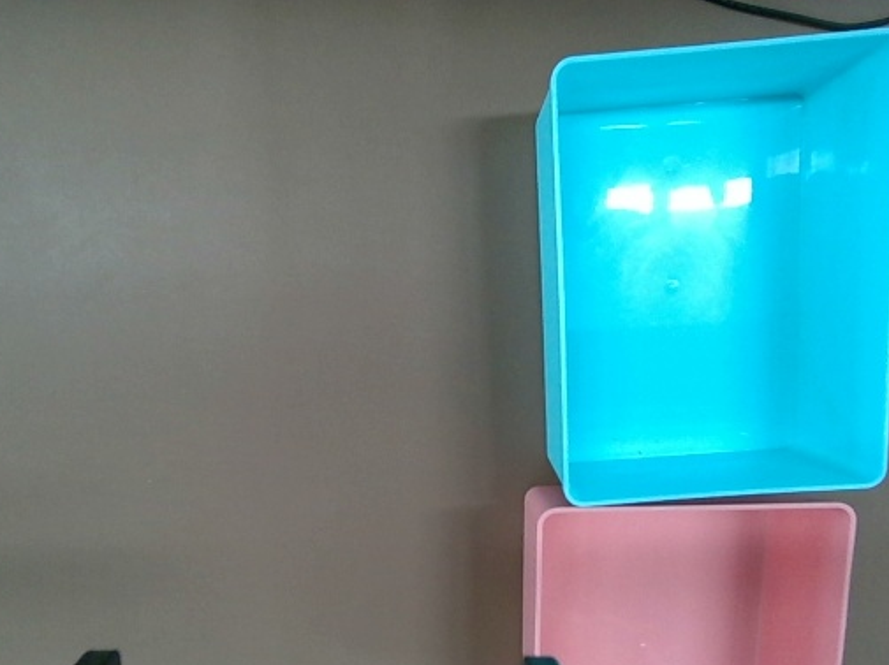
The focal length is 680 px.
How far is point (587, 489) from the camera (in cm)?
54.0
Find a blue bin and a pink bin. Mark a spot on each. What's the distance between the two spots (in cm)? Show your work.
Blue bin: pixel (722, 178), depth ≈ 56.8 cm
Pink bin: pixel (690, 621), depth ≈ 63.0 cm
Difference across the image ≈ 39.1 cm
Depth difference = 63.0 − 56.8 = 6.2 cm
Total distance = √(difference across the image² + depth difference²) = √(39.1² + 6.2²) = 39.6 cm
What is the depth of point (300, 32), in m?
0.557
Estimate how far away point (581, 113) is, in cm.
56.2
